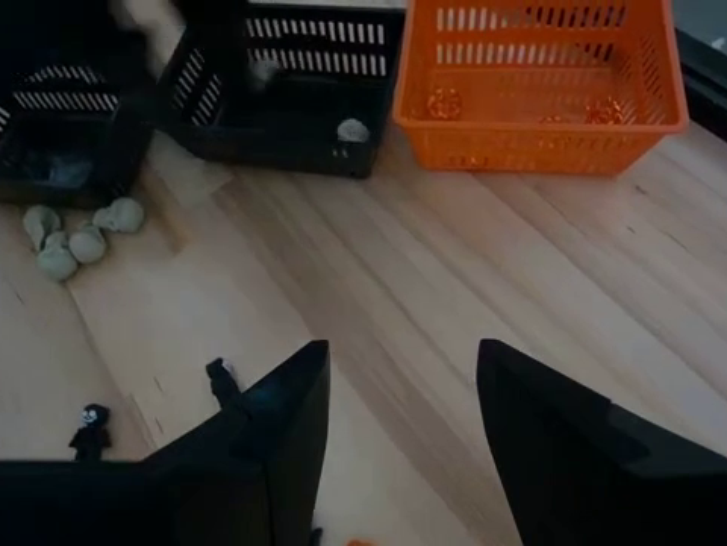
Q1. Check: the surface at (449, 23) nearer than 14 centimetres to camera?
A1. No

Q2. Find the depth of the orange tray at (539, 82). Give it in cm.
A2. 34.7 centimetres

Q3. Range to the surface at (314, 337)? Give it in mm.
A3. 291 millimetres

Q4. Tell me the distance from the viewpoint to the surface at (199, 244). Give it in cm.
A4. 32.8 centimetres

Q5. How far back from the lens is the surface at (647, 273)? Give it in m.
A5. 0.283 metres

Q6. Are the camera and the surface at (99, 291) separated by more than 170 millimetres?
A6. Yes

